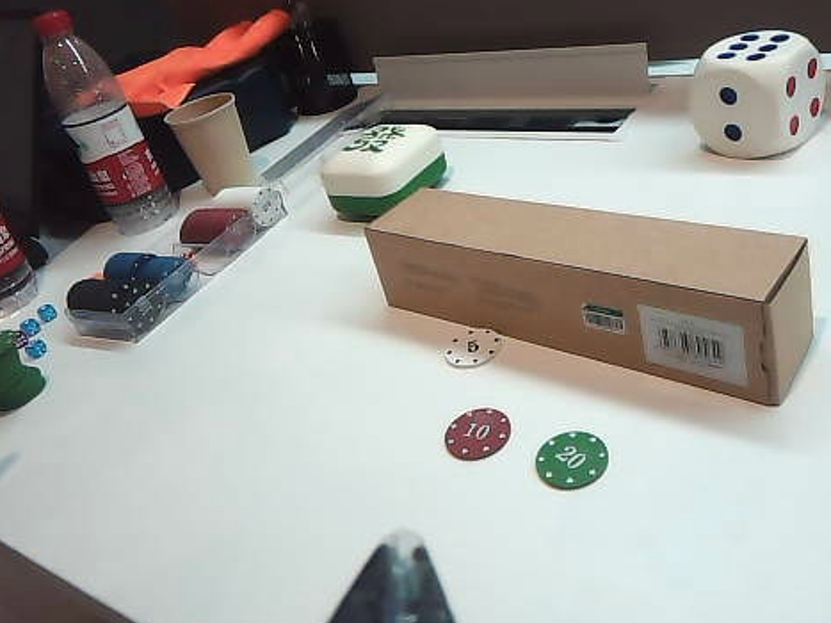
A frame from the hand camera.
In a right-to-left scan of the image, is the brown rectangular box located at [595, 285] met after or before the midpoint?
before
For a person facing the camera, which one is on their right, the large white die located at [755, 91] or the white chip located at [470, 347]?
the white chip
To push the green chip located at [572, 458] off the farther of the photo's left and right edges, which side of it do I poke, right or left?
right
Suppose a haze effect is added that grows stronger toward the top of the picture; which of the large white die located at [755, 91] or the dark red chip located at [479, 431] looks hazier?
the large white die
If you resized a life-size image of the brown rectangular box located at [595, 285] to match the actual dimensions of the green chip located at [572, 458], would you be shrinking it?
yes
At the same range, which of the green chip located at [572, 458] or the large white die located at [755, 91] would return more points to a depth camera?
the large white die
